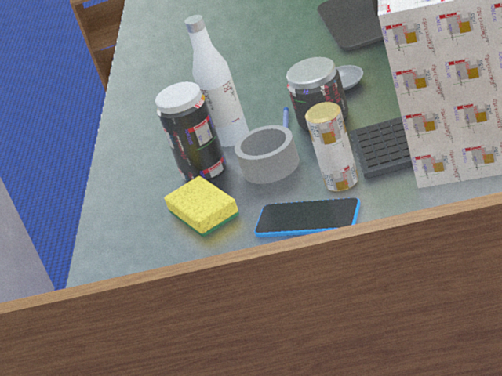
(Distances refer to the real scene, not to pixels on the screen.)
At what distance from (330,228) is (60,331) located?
1.598 ft

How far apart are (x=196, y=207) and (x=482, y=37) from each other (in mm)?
508

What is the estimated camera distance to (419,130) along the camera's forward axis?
5.172ft

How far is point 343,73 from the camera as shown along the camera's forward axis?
1.964 meters

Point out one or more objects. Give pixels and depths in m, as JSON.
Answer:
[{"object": "bottle", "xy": [216, 84], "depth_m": 1.812}]

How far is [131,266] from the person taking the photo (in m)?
1.672

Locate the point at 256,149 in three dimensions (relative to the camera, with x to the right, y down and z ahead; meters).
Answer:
(0.010, -0.064, 1.815)

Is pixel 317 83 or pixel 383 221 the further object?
pixel 317 83

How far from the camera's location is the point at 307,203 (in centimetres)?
166.7

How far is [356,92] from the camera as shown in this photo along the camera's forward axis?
1.910 metres

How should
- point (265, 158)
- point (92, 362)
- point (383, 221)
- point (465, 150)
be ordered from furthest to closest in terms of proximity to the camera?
1. point (265, 158)
2. point (465, 150)
3. point (92, 362)
4. point (383, 221)

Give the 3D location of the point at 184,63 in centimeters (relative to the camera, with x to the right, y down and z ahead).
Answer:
(-13.1, -24.6, 218.1)

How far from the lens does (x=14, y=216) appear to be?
311.7 centimetres

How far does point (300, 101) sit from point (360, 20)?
0.365 m

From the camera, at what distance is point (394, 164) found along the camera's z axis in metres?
1.680

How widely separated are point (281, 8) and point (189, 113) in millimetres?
611

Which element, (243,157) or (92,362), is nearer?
(92,362)

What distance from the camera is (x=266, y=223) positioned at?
1.653m
